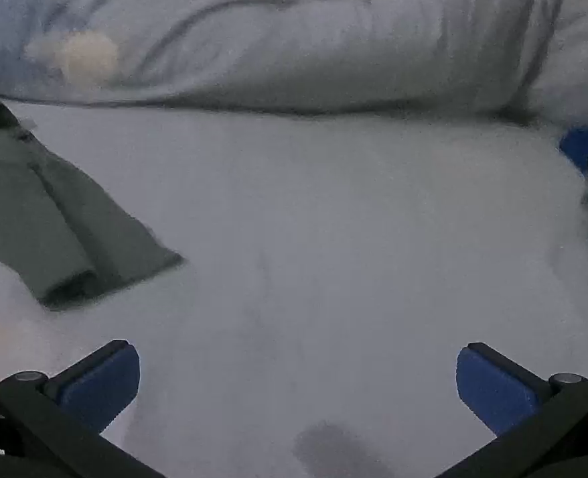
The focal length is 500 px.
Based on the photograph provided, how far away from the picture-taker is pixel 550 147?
69.3 cm

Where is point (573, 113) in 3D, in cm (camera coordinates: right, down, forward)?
(46.5, -20.8, 72.7)

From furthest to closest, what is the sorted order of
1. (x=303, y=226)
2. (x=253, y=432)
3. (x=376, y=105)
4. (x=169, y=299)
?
(x=376, y=105), (x=303, y=226), (x=169, y=299), (x=253, y=432)

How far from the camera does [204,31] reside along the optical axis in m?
0.56

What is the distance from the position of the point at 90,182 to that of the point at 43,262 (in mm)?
136

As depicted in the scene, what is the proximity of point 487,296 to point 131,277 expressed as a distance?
0.23 m

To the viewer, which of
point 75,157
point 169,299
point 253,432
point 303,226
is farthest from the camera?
point 75,157

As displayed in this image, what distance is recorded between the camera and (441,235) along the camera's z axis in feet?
1.28

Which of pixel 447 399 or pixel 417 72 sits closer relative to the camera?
pixel 447 399

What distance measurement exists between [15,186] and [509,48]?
67.2 cm

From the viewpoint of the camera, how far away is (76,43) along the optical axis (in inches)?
21.00

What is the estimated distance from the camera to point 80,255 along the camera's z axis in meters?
0.28

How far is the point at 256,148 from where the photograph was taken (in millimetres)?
504

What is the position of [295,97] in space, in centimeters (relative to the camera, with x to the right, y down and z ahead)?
(0.1, -16.9, 58.7)

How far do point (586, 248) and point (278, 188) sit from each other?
0.29 metres

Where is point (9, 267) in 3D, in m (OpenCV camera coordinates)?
(-0.173, 0.018, 0.272)

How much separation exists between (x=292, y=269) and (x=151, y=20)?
402mm

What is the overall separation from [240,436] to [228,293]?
0.10m

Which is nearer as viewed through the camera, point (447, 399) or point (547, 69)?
point (447, 399)

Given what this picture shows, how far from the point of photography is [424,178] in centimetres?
49.4

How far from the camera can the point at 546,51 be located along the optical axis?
0.70 metres

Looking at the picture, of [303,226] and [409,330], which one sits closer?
[409,330]

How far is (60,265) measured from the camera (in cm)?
26.3
